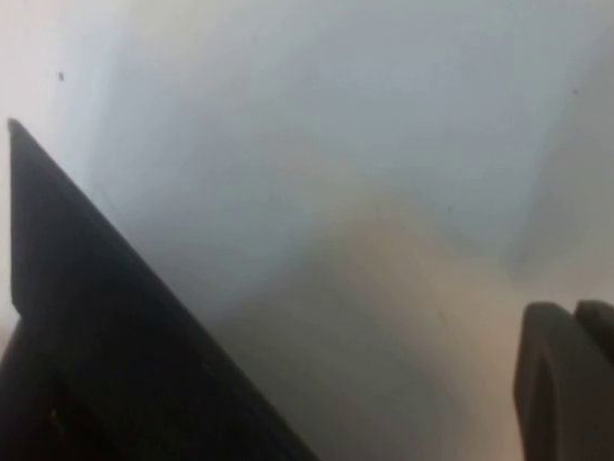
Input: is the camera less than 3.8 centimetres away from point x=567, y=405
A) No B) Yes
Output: A) No
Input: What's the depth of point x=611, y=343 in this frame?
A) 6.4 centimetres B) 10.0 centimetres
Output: B) 10.0 centimetres
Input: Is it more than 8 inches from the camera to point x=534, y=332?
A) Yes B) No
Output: B) No
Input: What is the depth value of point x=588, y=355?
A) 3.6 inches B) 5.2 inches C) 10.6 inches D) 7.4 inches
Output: A) 3.6 inches
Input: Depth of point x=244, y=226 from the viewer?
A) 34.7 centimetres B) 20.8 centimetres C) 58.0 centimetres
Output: B) 20.8 centimetres
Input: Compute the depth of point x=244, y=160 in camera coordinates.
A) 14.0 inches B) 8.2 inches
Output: B) 8.2 inches
